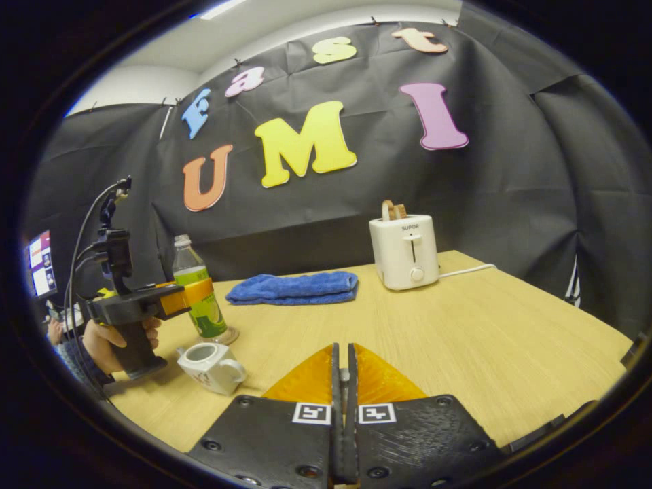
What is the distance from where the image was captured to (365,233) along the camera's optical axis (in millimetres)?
682

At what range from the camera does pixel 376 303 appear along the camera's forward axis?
1.300 ft

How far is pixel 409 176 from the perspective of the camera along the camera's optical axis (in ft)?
1.96

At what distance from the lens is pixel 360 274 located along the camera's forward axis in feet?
2.06

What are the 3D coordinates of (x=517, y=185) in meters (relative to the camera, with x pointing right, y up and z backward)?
(0.591, 0.219, -0.455)

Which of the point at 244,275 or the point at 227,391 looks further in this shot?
the point at 244,275

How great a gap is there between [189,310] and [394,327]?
0.31m

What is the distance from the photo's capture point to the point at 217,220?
32.70 inches

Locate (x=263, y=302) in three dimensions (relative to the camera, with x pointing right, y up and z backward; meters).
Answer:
(-0.158, -0.161, -0.506)

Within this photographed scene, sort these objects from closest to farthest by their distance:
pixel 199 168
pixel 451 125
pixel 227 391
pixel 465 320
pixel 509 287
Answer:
pixel 227 391, pixel 465 320, pixel 509 287, pixel 451 125, pixel 199 168

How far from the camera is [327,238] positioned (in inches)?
28.31

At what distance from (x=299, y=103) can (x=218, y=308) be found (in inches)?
33.48

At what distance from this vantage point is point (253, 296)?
51.8cm

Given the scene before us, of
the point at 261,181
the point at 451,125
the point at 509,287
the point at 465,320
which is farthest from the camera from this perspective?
the point at 261,181

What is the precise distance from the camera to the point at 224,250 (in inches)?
32.76

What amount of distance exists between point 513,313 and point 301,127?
87.2cm

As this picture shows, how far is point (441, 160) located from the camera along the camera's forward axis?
0.55 meters

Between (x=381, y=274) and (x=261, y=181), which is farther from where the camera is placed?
(x=261, y=181)

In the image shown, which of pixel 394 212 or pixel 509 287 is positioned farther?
pixel 394 212

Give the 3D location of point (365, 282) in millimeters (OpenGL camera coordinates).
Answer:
(99, -109, -541)

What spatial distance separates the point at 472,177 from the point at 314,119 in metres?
0.59

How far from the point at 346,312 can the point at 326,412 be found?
0.34m

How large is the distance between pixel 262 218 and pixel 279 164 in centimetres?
23.8
